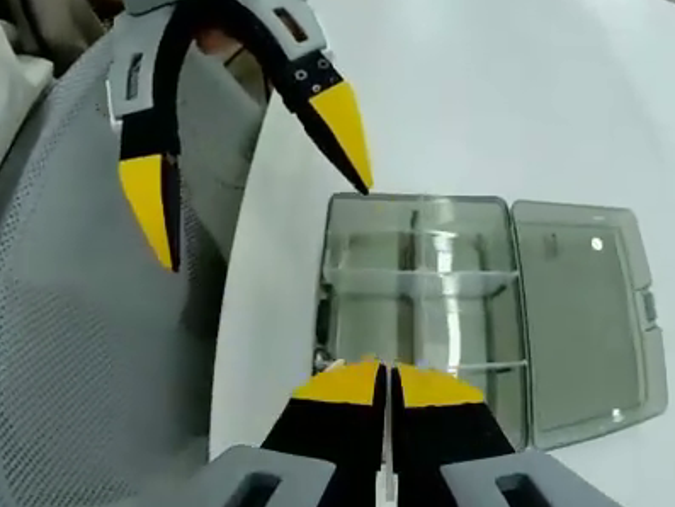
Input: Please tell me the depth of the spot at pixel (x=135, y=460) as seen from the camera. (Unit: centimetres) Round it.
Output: 18 centimetres, roughly.
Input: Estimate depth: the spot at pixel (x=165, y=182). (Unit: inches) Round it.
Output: It's about 5 inches away.
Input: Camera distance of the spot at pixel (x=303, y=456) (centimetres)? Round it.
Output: It's about 6 centimetres away.
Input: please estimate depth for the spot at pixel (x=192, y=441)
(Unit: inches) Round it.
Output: 9 inches or so.
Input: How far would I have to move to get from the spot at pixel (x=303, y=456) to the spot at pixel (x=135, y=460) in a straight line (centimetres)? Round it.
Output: Straight line: 21 centimetres.
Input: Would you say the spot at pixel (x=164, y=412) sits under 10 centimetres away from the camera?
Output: no
